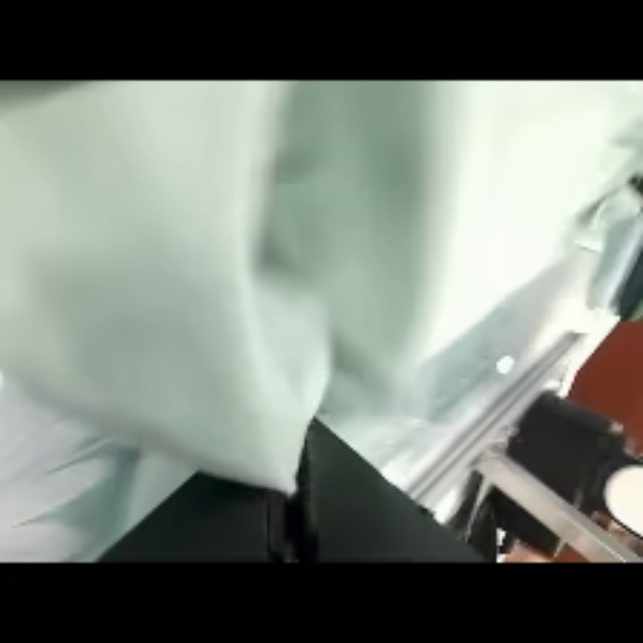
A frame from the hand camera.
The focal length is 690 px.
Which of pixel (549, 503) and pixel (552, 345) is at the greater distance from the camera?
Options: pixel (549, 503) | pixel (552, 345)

pixel (552, 345)

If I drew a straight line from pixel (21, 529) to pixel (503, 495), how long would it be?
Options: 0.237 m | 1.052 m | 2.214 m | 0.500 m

0.500 m

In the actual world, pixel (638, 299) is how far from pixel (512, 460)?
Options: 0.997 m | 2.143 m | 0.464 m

0.464 m

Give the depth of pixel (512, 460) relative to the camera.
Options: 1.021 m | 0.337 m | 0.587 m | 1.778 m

0.587 m

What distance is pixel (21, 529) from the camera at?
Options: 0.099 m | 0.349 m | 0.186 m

0.186 m

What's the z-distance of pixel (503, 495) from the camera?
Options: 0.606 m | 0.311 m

0.606 m

